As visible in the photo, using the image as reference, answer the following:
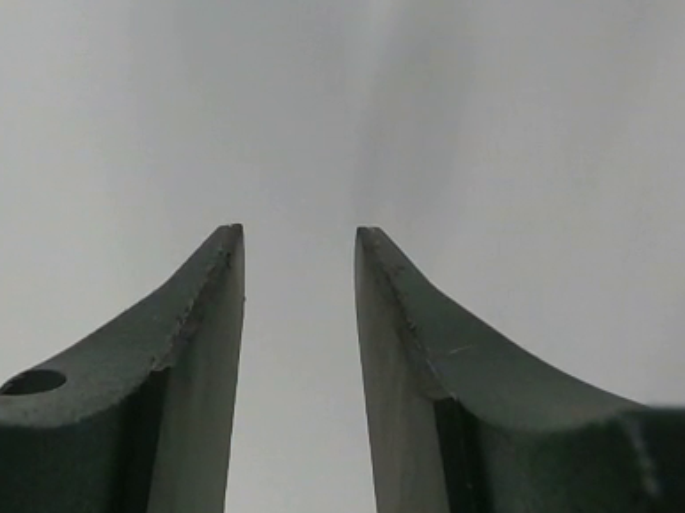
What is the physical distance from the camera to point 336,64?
11.12 inches

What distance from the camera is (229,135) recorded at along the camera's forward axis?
28.9 cm

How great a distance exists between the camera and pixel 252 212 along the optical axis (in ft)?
0.972

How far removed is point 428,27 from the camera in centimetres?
27.8

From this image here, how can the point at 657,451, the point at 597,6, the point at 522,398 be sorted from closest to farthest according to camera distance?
the point at 657,451 → the point at 522,398 → the point at 597,6

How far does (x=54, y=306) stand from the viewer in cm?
31.2

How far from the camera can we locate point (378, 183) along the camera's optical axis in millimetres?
295

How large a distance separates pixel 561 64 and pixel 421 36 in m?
0.058

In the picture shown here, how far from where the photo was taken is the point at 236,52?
28.1 cm

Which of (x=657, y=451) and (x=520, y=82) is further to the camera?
(x=520, y=82)

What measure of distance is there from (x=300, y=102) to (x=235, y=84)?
0.093ft

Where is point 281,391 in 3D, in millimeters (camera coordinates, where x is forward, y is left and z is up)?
(318, 28, -59)

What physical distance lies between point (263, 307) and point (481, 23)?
0.150 m

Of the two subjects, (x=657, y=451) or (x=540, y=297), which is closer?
(x=657, y=451)

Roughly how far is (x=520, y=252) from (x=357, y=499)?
0.436ft

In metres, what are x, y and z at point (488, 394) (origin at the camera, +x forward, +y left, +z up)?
(0.072, -0.015, -0.014)

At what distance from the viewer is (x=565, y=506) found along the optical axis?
0.043m

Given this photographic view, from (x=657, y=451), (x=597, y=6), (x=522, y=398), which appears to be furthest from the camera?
(x=597, y=6)

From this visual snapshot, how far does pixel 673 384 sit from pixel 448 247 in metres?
0.109

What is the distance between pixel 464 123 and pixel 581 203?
59 millimetres

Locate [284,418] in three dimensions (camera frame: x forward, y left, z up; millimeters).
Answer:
(320, 26, -72)

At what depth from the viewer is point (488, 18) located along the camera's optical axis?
0.277 meters
